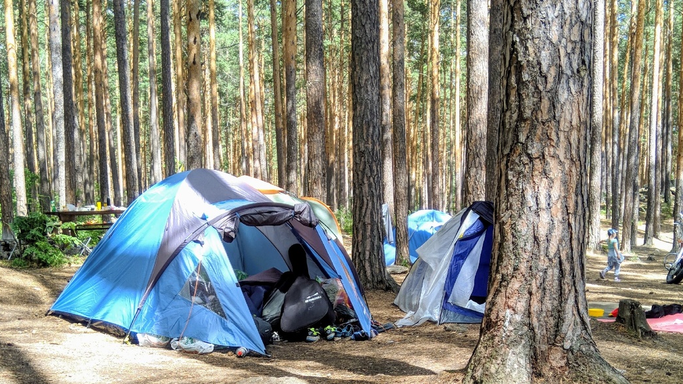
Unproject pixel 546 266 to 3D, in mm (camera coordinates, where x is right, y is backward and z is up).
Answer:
(1219, -3669, -442)

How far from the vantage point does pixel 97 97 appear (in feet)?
63.8

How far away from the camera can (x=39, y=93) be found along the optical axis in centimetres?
2057

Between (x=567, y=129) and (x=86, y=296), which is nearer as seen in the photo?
(x=567, y=129)

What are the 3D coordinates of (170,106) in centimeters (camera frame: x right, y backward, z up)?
(-511, -1847, 256)

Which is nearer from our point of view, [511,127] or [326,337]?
[511,127]

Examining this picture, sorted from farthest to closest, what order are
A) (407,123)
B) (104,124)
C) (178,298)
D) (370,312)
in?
1. (407,123)
2. (104,124)
3. (370,312)
4. (178,298)

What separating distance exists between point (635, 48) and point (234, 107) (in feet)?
107

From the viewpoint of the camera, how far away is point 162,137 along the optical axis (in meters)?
42.1

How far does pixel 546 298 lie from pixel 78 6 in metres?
27.2

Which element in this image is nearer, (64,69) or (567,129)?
(567,129)

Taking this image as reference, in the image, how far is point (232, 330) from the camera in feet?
20.3

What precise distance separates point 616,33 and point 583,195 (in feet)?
76.3

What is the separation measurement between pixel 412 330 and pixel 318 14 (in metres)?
6.48

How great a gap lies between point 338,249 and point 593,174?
38.8 ft

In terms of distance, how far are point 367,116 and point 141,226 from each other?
3.70 metres

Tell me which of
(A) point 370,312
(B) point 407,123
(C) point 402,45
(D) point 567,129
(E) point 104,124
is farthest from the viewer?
(B) point 407,123

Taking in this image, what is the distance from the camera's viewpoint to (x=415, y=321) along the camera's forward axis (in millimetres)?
7576

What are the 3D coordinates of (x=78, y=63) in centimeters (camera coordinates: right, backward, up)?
(-1093, -2557, 533)

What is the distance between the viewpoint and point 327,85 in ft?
107

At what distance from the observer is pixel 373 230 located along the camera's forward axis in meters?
9.01

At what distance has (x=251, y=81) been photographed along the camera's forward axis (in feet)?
94.2

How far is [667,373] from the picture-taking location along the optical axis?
5.00 meters
